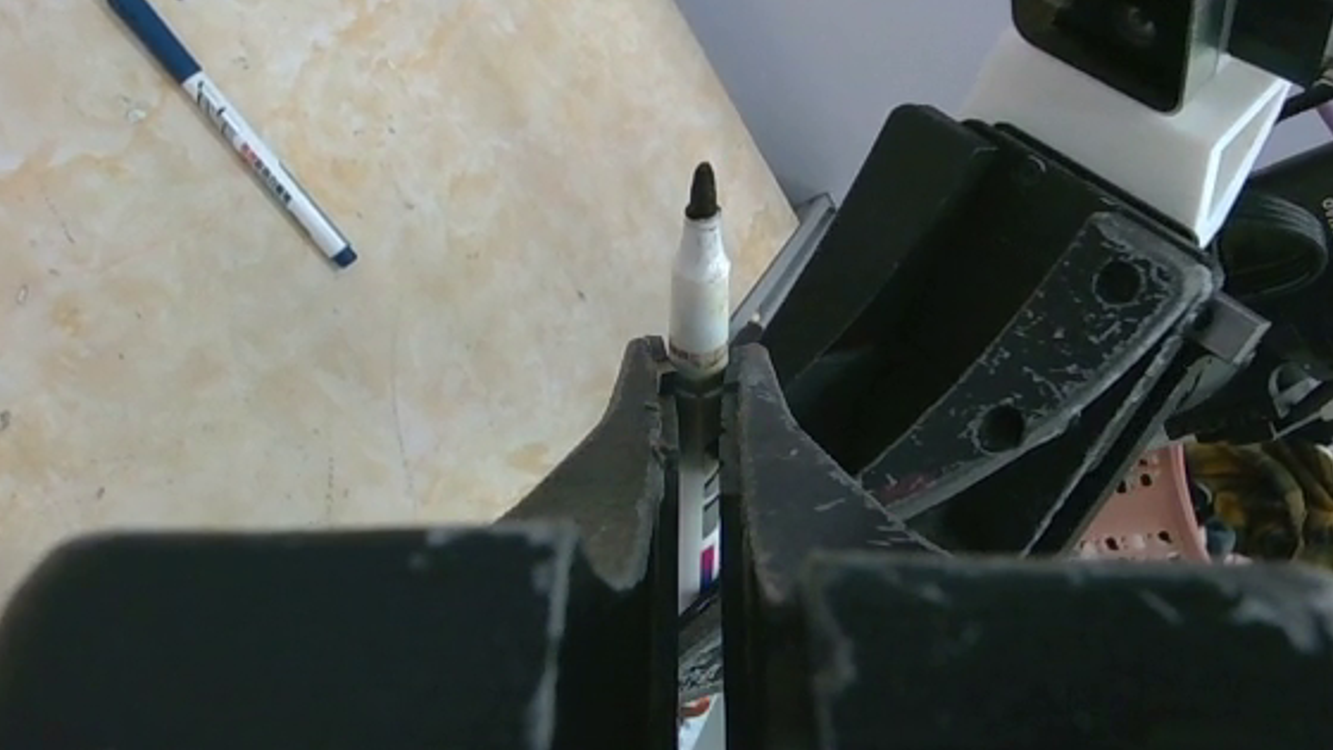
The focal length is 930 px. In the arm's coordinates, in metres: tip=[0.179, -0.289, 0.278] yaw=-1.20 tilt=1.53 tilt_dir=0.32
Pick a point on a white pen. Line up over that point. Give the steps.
White pen: pixel (698, 282)
Going straight down, the gripper lands at: (83, 630)
Gap right in the picture ≈ -0.025 m (measured parallel to the ground, though from here the point appears right of the landing spot)
Gap up in the picture ≈ -0.005 m (measured parallel to the ground, though from here the point appears above the landing spot)
Picture right, in the arm's axes = (cos(yaw), sin(yaw)) = (cos(-1.20), sin(-1.20)) = (0.362, -0.932)
Picture up, in the arm's axes = (-sin(yaw), cos(yaw)) = (0.932, 0.362)
Move = gap right * picture right + gap up * picture up = -0.025 * (0.362, -0.932) + (-0.005) * (0.932, 0.362) = (-0.014, 0.021) m
Target = tip + move = (0.179, -0.289) + (-0.014, 0.021) = (0.165, -0.268) m
Length of the move = sqrt((-0.014)^2 + 0.021^2) = 0.025 m
Lined up to begin with (within 0.02 m)? 0.025 >= 0.02, so no
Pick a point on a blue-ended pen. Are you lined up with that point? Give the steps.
Blue-ended pen: pixel (127, 1)
Going straight down, the gripper lands at: (83, 630)
Gap right in the picture ≈ -0.075 m (measured parallel to the ground, though from here the point appears right of the landing spot)
Gap up in the picture ≈ 0.220 m
Picture right, in the arm's axes = (cos(yaw), sin(yaw)) = (cos(-1.20), sin(-1.20)) = (0.362, -0.932)
Picture up, in the arm's axes = (-sin(yaw), cos(yaw)) = (0.932, 0.362)
Move = gap right * picture right + gap up * picture up = -0.075 * (0.362, -0.932) + 0.220 * (0.932, 0.362) = (0.178, 0.150) m
Target = tip + move = (0.179, -0.289) + (0.178, 0.150) = (0.357, -0.139) m
Length of the move = sqrt(0.178^2 + 0.150^2) = 0.233 m
Lined up (within 0.02 m)? 0.233 >= 0.02, so no
